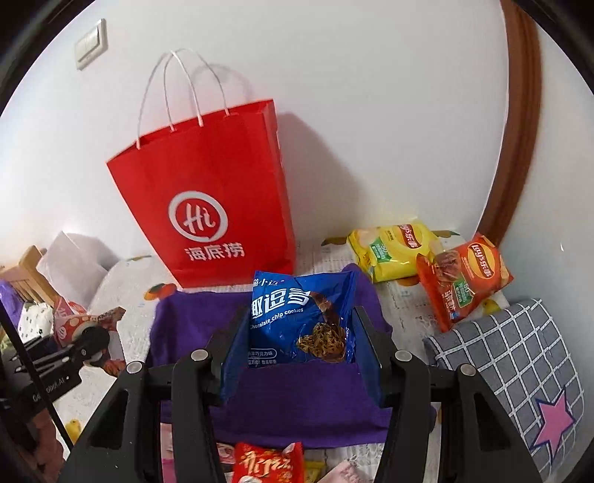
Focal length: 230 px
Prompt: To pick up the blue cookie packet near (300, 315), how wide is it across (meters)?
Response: The blue cookie packet near (300, 315): about 0.048 m.

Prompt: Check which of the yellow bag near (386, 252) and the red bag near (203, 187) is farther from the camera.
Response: The yellow bag is deeper.

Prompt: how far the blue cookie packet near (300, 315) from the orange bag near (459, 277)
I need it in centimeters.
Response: Around 29.2 cm.

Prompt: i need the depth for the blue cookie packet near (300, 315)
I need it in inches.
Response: Somewhere near 4.1 in.

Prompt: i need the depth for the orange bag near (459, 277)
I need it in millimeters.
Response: The depth is 279 mm.

